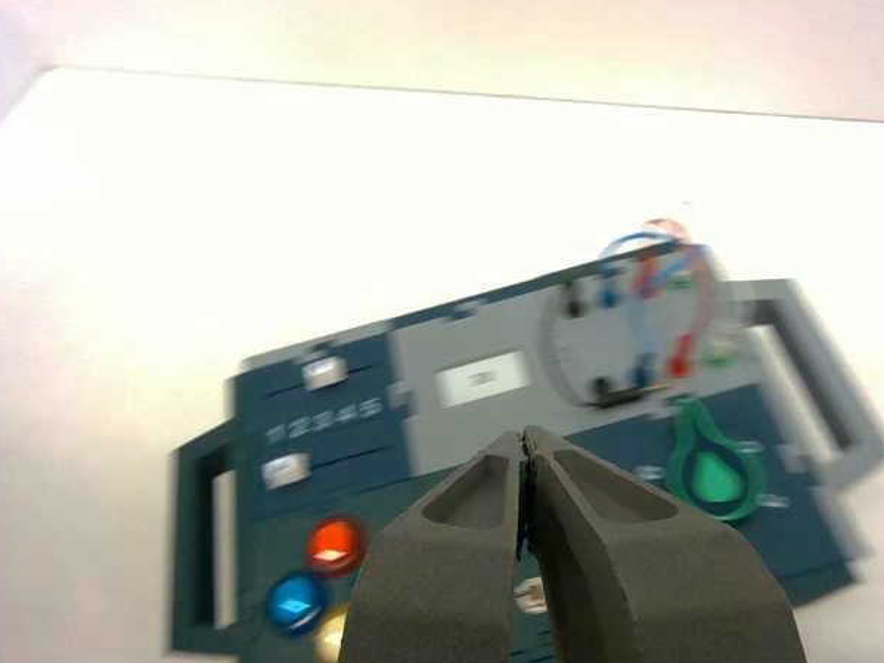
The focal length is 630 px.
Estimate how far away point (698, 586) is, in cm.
7.2
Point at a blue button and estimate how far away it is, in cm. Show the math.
Pixel: (295, 595)
Edges: (276, 623), (318, 582)
Apparent span = √((318 - 276)² + (623 - 582)²) = 59 px
Physical span ≈ 2.9 cm
Depth = focal length × physical span / apparent span = 630 × 2.9 / 59 = 31.0 cm
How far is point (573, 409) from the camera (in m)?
0.358
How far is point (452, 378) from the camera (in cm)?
38.1
